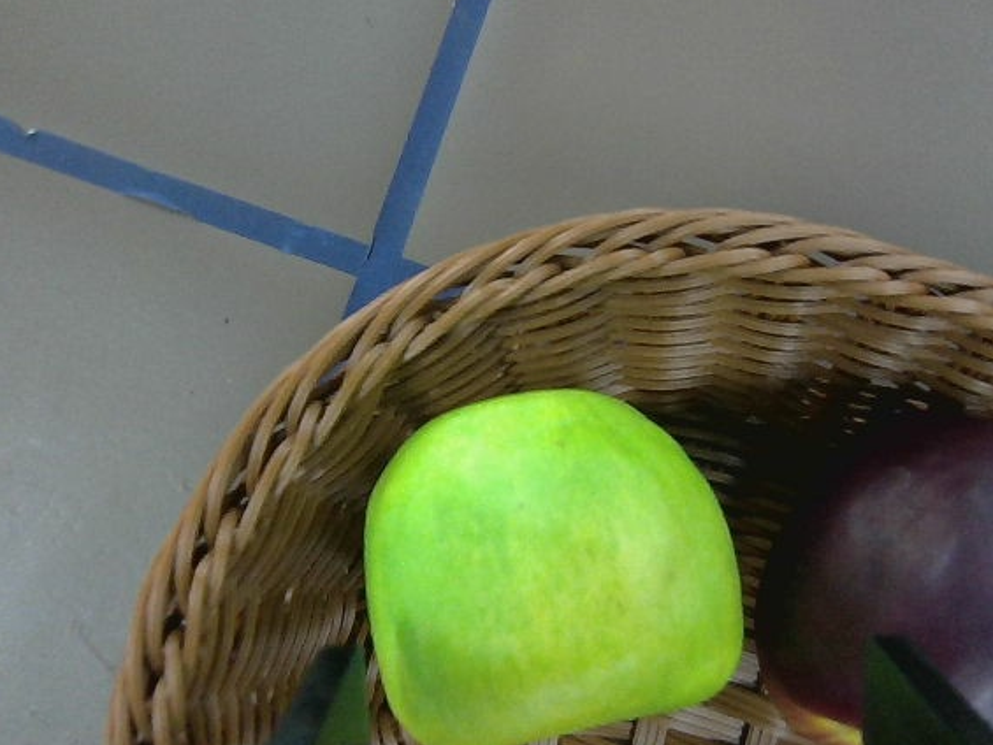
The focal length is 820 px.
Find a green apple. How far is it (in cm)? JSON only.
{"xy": [554, 580], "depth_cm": 15.6}
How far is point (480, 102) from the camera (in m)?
0.245
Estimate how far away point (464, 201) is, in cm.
24.2
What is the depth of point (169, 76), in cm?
23.9
